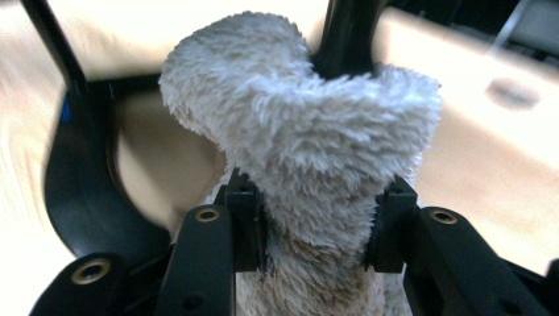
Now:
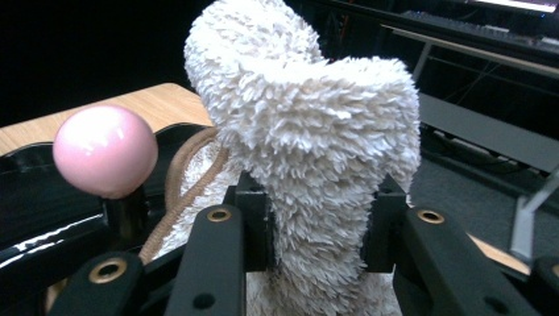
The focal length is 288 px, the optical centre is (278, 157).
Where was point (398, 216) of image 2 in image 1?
on the gripper
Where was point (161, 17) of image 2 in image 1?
out of view
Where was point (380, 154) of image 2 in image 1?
moved
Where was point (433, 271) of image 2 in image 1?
on the gripper
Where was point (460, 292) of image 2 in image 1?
on the gripper
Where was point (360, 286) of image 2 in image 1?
moved
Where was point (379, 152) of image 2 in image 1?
moved
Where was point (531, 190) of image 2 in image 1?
out of view
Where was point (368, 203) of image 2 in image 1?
moved
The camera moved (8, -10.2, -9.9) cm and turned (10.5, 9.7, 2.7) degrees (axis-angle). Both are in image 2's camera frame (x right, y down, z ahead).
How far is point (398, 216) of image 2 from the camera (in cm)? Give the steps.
Same point in image 1: it moves with the camera, so can't triangulate
Depth ≈ 7.7 cm
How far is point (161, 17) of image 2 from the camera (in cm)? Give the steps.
Same point in image 1: out of view, so can't triangulate
Depth ≈ 122.8 cm
